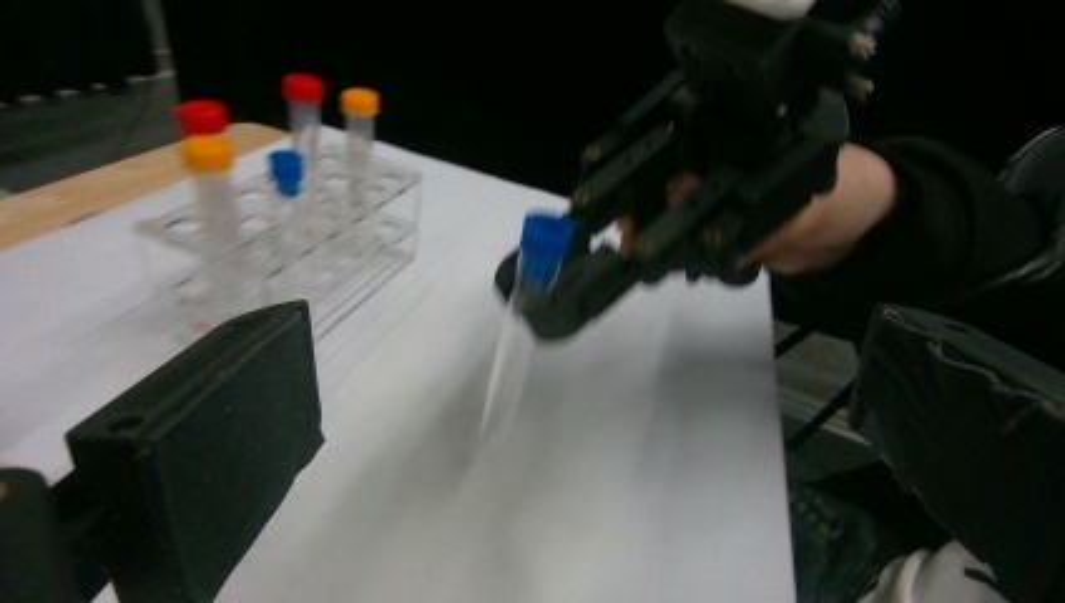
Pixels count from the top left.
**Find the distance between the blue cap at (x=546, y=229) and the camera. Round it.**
Roughly 18 centimetres from the viewpoint.

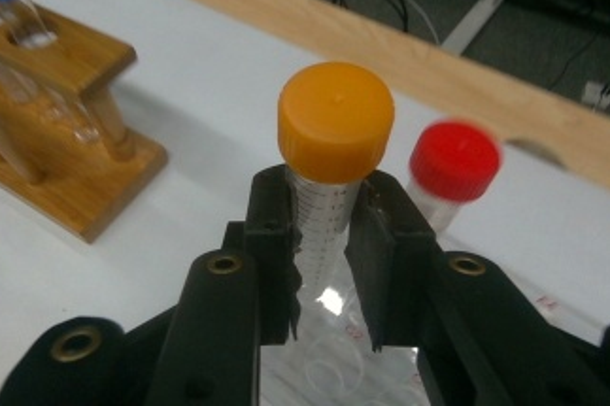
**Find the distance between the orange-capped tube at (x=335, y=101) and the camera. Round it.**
Roughly 6 centimetres from the viewpoint.

